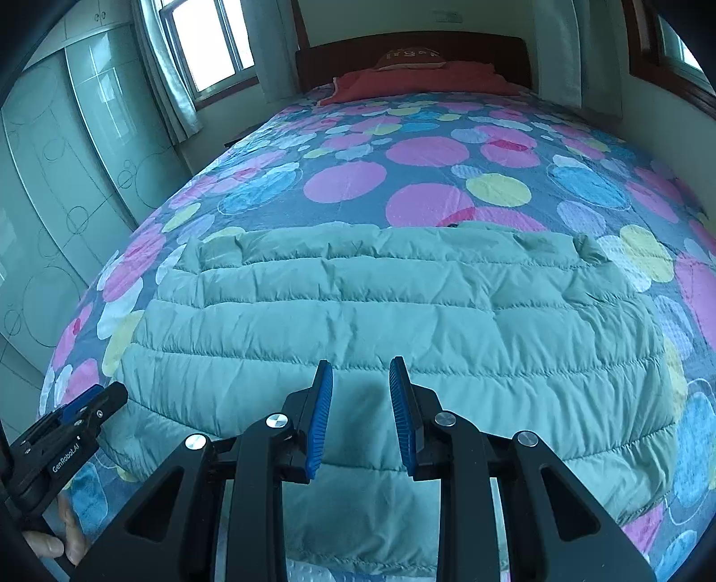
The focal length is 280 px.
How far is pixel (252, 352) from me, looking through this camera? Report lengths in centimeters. around 15.6 centimetres
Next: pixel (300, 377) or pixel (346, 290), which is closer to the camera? pixel (300, 377)
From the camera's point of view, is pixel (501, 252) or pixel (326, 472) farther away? pixel (501, 252)
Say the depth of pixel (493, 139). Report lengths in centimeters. around 44.5 centimetres
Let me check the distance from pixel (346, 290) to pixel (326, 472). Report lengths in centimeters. around 11.3 centimetres
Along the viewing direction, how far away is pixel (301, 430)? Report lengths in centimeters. around 7.4 centimetres
